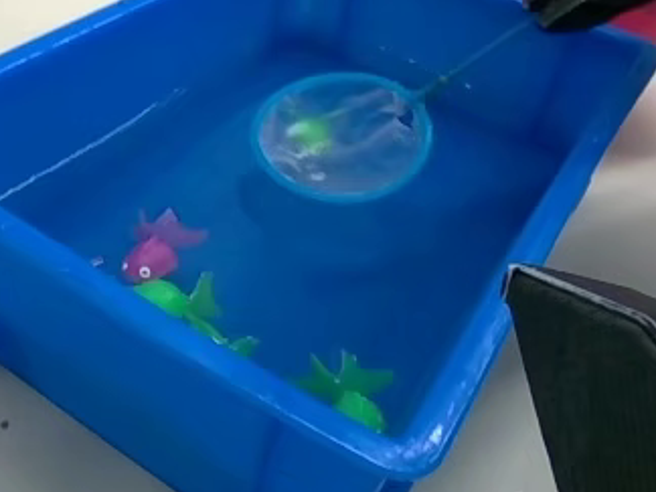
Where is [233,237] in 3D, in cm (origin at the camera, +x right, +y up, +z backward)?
(-4.0, 0.3, -32.1)

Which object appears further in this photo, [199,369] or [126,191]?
[126,191]

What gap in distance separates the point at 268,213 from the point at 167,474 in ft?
0.43

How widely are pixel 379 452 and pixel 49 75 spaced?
18.8 centimetres

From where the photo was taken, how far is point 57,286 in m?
0.20

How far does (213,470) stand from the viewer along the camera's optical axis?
0.734ft

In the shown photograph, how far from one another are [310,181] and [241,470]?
0.15 metres

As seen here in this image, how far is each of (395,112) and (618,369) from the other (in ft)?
0.99

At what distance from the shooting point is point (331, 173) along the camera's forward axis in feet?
1.14

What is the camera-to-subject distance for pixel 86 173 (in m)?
0.32

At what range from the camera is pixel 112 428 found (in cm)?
24.1

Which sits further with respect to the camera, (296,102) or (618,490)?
(296,102)

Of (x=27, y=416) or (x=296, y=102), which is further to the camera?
(x=296, y=102)

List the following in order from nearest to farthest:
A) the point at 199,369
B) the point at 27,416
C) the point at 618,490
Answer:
the point at 618,490
the point at 199,369
the point at 27,416

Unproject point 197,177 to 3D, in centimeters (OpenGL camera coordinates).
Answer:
(-5.9, 3.0, -34.5)

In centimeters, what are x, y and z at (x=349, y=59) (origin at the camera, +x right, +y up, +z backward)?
(1.0, 10.5, -45.0)

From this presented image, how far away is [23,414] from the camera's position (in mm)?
258

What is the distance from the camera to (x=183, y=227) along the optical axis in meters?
0.32

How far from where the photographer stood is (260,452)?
204 mm

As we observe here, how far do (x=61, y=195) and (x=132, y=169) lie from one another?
0.125 ft

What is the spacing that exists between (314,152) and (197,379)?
0.18 meters

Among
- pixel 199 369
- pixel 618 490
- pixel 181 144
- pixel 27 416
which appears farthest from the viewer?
pixel 181 144

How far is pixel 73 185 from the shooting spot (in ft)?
1.02
